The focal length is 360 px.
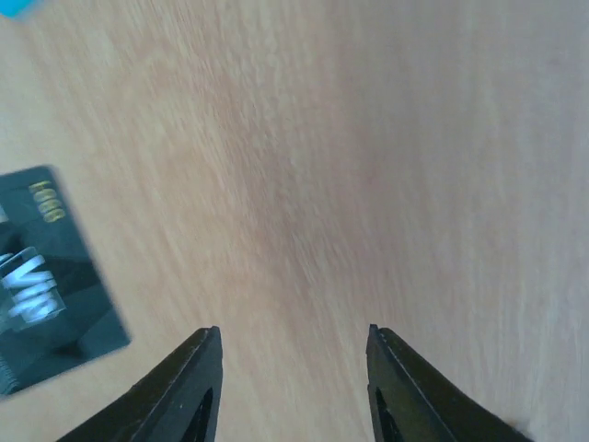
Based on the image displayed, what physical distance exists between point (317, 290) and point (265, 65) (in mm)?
119

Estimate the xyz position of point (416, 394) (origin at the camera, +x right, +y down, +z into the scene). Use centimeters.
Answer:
(2.2, 3.1, 6.4)

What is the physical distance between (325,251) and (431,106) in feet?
0.332

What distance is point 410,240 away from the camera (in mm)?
225

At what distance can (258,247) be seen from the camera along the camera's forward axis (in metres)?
0.178

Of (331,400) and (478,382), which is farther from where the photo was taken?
(478,382)

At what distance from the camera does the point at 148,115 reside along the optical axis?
0.462 feet

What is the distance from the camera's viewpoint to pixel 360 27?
0.170 m

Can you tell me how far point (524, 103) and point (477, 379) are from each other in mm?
227

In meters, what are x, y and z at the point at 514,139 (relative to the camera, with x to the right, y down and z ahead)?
(0.151, -0.053, 0.243)

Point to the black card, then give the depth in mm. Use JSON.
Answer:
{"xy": [46, 277], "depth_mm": 140}

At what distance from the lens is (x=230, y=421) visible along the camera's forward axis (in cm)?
20.1

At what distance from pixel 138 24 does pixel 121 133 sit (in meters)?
0.040

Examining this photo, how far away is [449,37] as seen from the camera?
7.67 inches

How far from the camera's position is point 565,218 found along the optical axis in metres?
0.300

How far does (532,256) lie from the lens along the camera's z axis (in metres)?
0.293

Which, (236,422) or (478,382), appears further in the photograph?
(478,382)

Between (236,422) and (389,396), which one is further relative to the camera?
(236,422)
